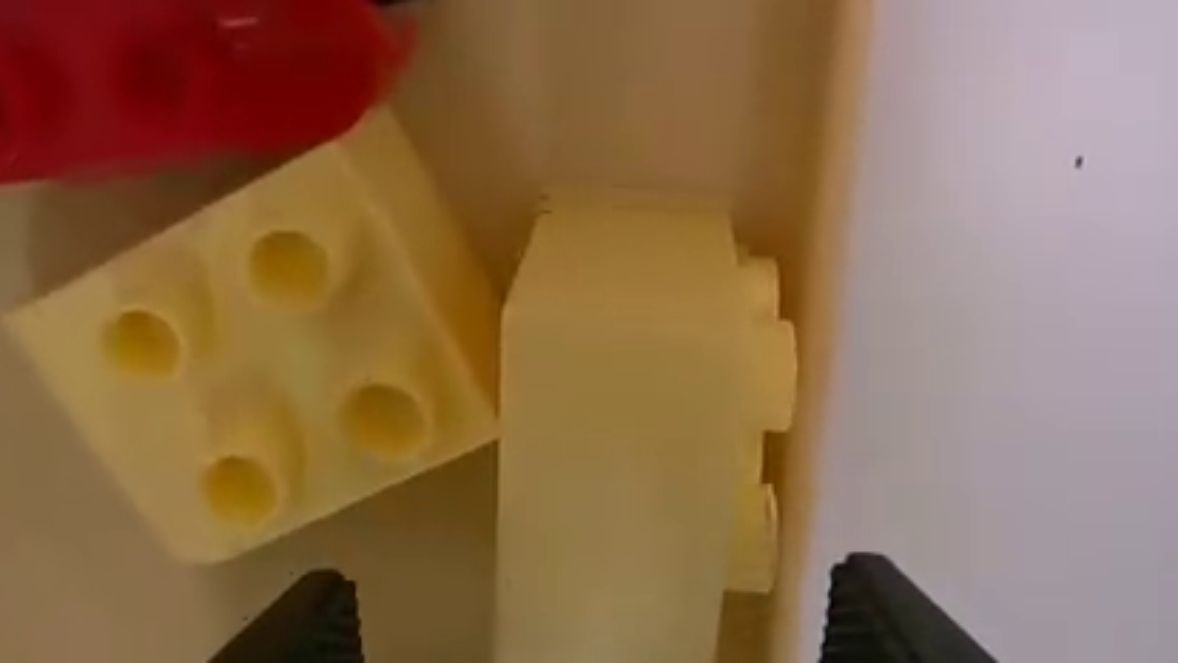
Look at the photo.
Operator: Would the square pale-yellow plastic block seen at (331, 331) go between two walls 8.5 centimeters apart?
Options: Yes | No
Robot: Yes
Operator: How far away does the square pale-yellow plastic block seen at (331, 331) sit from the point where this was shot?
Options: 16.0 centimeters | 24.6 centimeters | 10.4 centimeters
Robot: 10.4 centimeters
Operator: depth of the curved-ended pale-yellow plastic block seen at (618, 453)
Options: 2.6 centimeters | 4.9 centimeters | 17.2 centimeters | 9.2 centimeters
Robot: 9.2 centimeters
